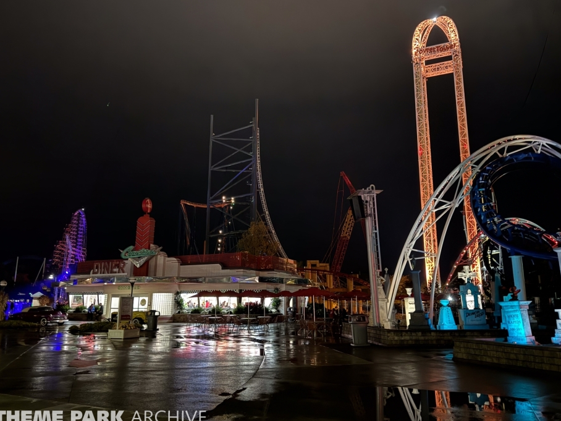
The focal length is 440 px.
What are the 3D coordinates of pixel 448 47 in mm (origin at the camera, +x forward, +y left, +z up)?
(64724, -24960, 24166)

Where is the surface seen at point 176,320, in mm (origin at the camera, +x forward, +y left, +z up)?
(38764, 9070, -9585)

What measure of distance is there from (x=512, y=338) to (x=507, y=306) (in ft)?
3.19

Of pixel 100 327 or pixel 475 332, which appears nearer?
pixel 475 332

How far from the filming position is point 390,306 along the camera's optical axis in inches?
769

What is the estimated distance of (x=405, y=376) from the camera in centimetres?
957

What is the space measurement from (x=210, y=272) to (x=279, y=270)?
6.59 metres

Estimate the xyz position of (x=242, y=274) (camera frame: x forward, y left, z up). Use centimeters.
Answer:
(3913, 335, -562)

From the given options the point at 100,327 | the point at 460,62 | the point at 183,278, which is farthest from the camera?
the point at 460,62

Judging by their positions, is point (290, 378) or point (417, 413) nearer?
point (417, 413)

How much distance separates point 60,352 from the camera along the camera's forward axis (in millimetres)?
14355

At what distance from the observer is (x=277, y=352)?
14.8m

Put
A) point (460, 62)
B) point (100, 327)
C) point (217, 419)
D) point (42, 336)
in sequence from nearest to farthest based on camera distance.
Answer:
point (217, 419)
point (42, 336)
point (100, 327)
point (460, 62)

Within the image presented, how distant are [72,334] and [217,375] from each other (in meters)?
15.6

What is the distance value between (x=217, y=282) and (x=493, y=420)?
113ft

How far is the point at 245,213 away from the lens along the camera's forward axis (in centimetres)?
7389

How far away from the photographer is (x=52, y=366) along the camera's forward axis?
11.3 meters

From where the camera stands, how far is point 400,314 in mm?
35165

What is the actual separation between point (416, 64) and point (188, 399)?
67.1 meters

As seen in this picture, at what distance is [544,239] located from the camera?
2056 cm

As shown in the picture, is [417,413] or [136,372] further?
[136,372]

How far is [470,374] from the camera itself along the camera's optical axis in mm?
9870

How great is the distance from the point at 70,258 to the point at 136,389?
61444 millimetres
